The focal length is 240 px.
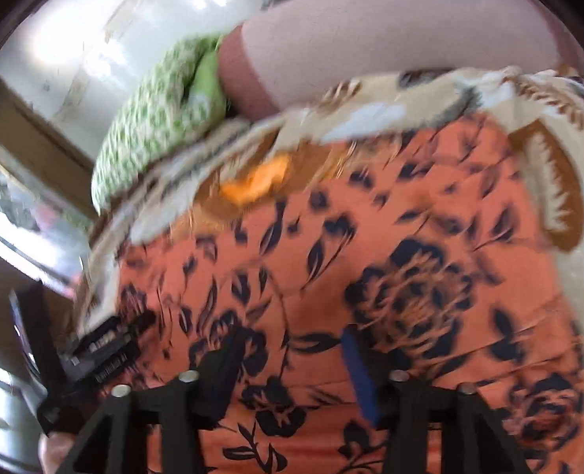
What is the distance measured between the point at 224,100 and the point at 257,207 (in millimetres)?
331

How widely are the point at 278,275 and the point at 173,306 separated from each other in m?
0.11

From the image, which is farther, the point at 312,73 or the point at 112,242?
the point at 112,242

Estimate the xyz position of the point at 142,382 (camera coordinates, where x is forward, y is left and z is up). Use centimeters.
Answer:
(17.9, 15.5, -14.3)

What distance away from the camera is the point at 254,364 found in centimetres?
13.4

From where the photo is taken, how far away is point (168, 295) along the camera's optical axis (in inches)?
8.23

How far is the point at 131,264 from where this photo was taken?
26.8 cm

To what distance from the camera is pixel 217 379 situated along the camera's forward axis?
0.07m

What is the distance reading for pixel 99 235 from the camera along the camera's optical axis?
45.3 centimetres

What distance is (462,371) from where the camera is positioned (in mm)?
81

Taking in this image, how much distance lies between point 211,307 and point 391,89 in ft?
1.11

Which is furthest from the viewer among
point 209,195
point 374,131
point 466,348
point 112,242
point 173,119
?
point 112,242

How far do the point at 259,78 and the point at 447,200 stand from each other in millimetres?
388

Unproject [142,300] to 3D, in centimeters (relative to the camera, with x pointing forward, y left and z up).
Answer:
(22.8, 16.8, -6.7)

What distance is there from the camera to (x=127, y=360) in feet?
0.46

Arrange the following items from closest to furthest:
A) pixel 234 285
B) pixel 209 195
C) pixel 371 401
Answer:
pixel 371 401, pixel 234 285, pixel 209 195

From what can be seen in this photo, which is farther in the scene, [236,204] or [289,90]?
[289,90]

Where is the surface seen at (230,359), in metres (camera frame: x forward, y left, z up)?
(0.082, 0.024, -0.046)

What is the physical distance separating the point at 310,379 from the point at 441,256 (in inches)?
3.96

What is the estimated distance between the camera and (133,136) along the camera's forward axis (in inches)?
15.55

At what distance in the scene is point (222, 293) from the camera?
18.0 cm

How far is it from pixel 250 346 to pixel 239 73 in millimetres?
454

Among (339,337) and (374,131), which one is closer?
(339,337)
